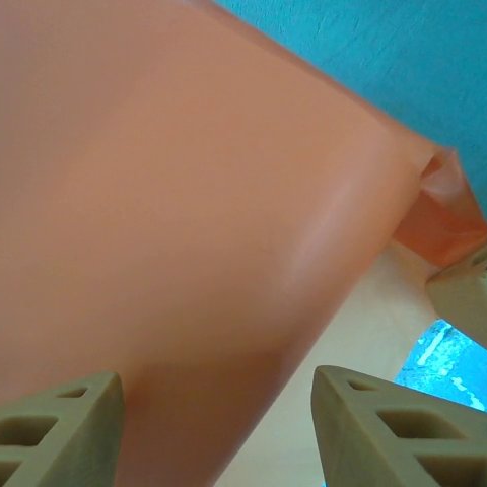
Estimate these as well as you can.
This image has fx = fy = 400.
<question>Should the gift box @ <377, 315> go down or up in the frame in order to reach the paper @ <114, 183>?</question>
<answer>up</answer>
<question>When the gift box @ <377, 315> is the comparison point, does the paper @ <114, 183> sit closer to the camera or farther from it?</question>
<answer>closer</answer>
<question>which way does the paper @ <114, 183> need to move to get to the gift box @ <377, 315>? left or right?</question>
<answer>right</answer>
